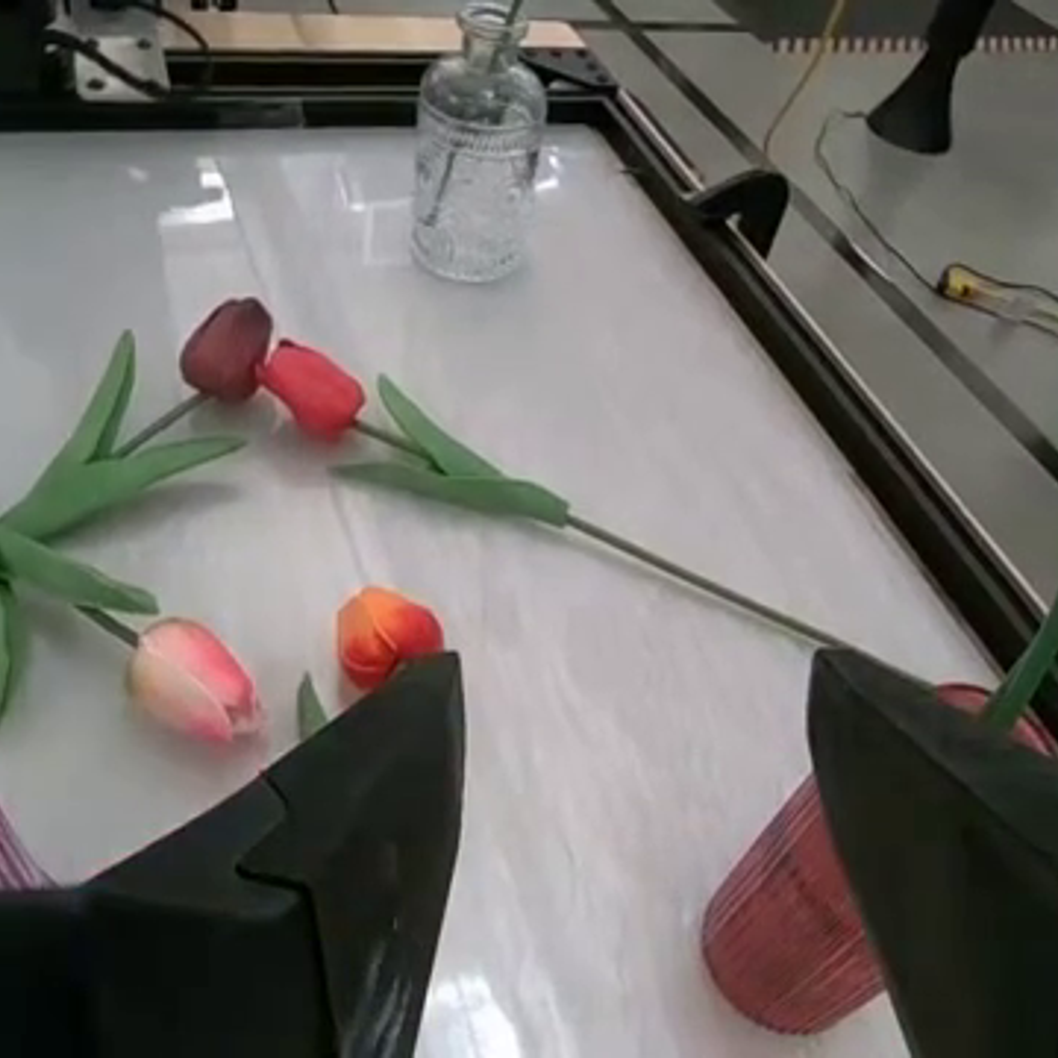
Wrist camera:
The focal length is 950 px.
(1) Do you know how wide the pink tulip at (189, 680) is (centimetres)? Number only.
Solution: 2.9
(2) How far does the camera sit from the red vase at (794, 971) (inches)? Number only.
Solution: 10.1
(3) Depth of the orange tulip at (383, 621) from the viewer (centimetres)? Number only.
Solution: 32.6
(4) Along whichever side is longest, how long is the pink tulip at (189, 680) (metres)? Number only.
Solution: 0.045
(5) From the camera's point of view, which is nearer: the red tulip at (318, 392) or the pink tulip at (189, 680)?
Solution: pink tulip
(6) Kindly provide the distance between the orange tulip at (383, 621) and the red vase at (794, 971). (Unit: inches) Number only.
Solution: 6.6
